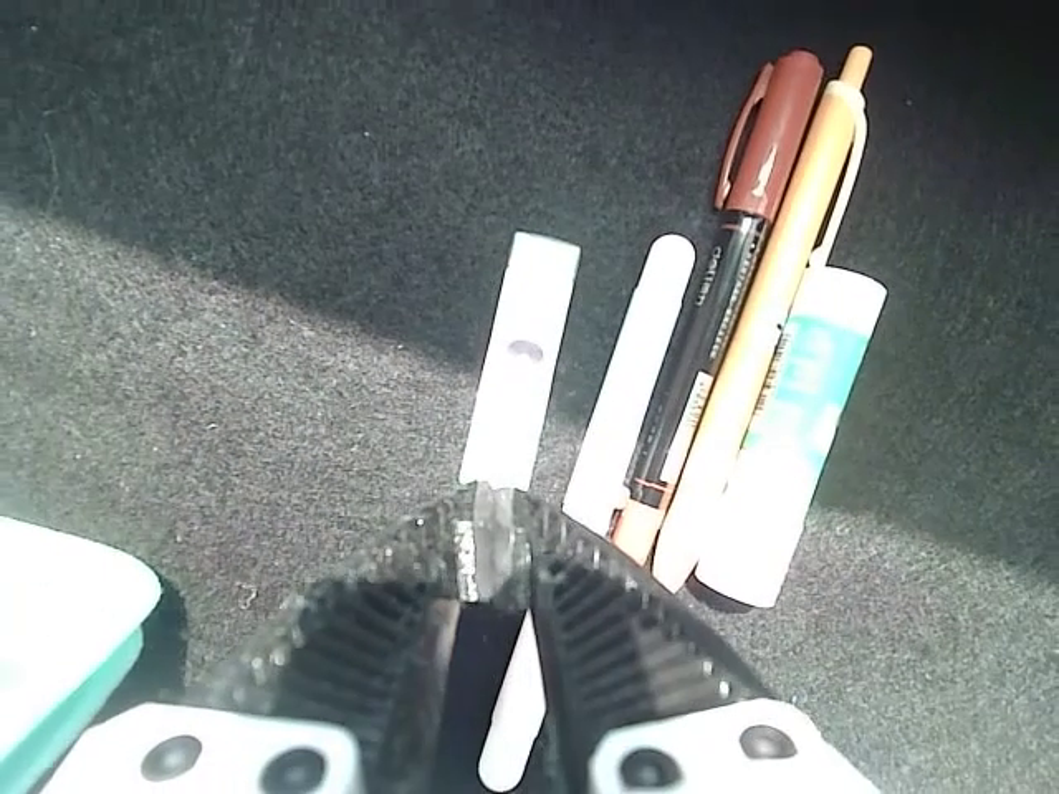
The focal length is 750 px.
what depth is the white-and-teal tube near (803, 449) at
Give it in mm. About 185 mm.
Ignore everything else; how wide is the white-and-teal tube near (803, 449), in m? 0.020 m or so.
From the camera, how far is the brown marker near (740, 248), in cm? The camera is 18.8 cm from the brown marker near (740, 248).
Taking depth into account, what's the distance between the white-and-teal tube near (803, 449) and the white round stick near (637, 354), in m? Just about 0.046 m.
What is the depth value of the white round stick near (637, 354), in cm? About 19.1 cm from the camera.
